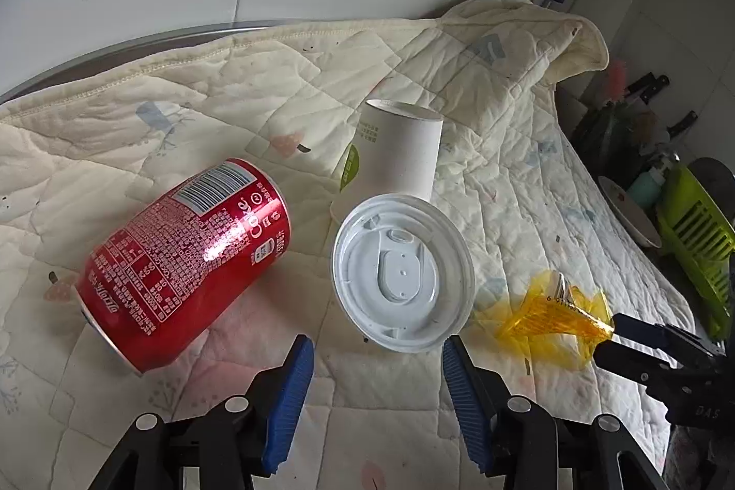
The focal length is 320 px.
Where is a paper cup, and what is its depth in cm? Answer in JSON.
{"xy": [395, 146], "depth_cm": 17.8}
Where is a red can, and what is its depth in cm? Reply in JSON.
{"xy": [157, 284], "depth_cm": 10.1}
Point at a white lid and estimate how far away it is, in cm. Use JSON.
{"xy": [401, 262], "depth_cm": 19.6}
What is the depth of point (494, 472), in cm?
6.2
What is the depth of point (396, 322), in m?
0.19
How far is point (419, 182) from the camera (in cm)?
19.7
